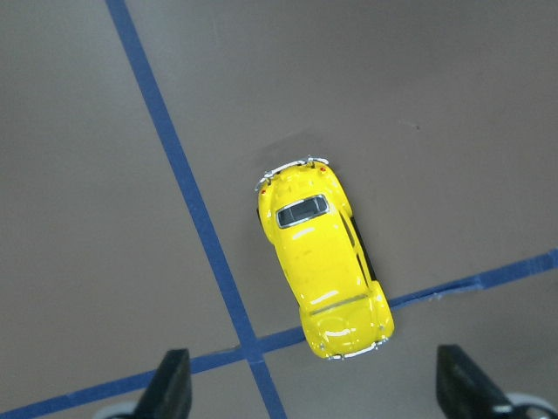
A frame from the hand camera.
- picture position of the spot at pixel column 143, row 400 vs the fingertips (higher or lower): lower
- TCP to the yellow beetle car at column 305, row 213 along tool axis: 4.1 centimeters
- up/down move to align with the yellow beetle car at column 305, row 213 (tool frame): up by 5.3 centimeters
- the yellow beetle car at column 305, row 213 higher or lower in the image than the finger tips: higher
